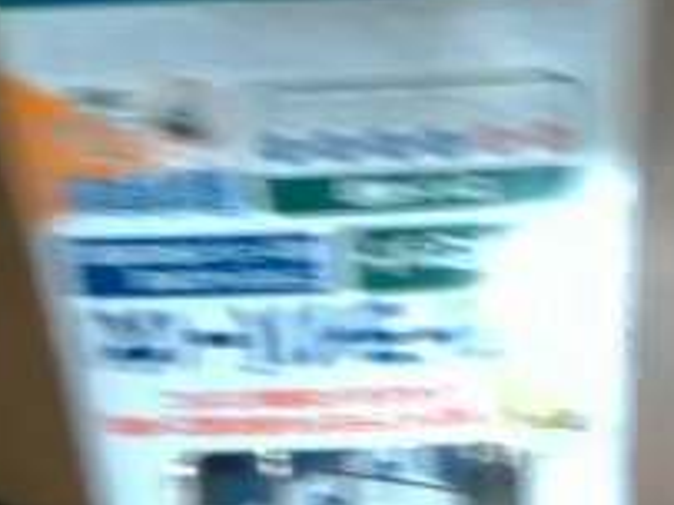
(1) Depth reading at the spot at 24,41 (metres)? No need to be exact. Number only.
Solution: 0.13
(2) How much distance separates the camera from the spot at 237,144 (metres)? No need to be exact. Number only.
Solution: 0.13
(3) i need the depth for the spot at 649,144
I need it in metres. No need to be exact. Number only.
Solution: 0.15
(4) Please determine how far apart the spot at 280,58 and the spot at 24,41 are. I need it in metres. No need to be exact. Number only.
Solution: 0.03
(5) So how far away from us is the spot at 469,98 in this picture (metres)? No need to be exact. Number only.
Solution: 0.12
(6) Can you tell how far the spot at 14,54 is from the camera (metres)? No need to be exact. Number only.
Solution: 0.13
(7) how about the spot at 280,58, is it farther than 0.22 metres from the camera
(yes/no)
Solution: no
